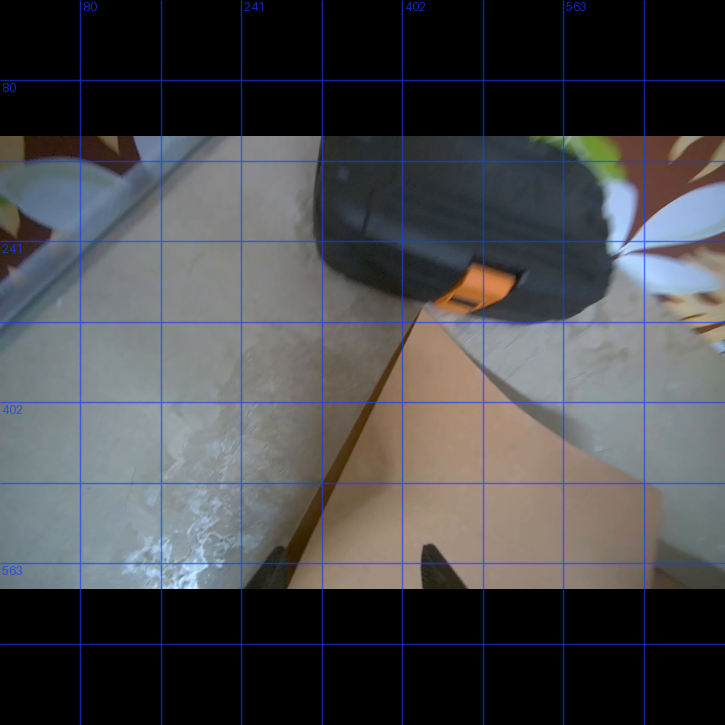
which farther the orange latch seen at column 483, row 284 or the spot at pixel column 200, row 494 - The orange latch seen at column 483, row 284.
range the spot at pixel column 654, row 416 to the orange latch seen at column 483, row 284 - 11 inches.
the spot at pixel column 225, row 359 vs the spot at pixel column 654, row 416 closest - The spot at pixel column 225, row 359.
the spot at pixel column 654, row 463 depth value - 10 inches.
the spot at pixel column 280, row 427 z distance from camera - 7 inches.
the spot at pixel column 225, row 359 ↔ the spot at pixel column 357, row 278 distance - 4 inches.
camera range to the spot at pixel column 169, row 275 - 7 inches.
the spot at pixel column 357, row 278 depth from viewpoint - 8 inches.
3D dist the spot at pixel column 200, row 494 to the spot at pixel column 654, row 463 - 16 inches.
